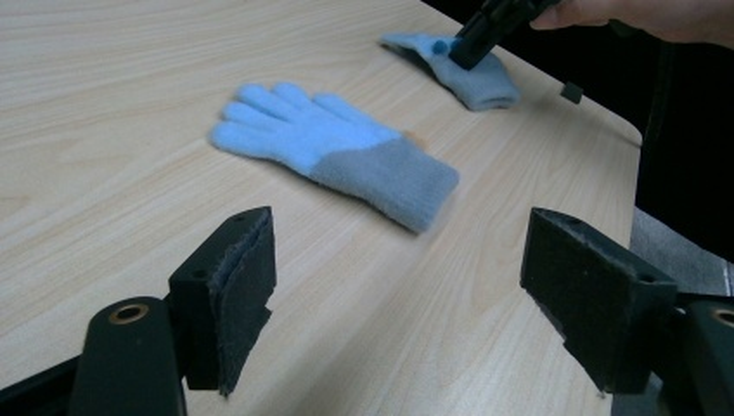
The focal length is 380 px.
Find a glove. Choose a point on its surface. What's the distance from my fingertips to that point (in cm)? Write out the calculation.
Where the fingertips would meet: pixel (399, 233), depth ≈ 11.4 cm
Glove: pixel (303, 132), depth ≈ 20.6 cm
Forward = object depth - fingertip depth = 20.6 - 11.4 = 9.2 cm
Right of the fingertips ≈ -4.4 cm
Down from the fingertips ≈ -4.9 cm
Distance = √(forward² + right² + down²) = √(9.2² + (-4.4)² + (-4.9)²) = 11.3 cm
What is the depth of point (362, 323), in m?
0.153
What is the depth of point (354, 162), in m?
0.194
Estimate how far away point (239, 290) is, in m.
0.076
